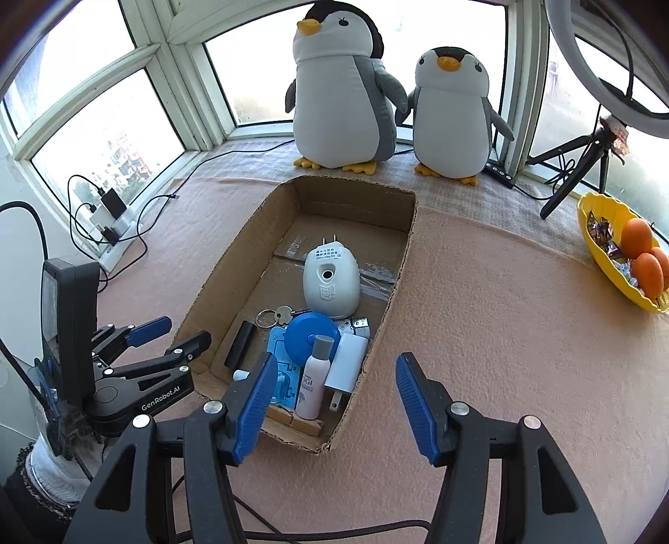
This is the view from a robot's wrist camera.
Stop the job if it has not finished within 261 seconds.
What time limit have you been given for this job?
261 seconds
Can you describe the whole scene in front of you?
A pinkish cloth covers a surface beside a row of windows, and an open cardboard box in the middle holds keys, a bottle and other small things. Two plush penguins stand behind it, with a yellow bowl of round orange-brown items and a small black tripod to the right. Black cables run along the left, where another gripper is held by a gloved hand.
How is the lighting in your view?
Bright daylight, with washed-out windows
Range to the point at (307, 426)? Answer in a sentence.
The distance between the lens and the point at (307, 426) is 19.2 cm.
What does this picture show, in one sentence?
A gripper with blue-padded fingers is held over a cloth-covered surface by some windows, with an open cardboard box of small items in the middle.
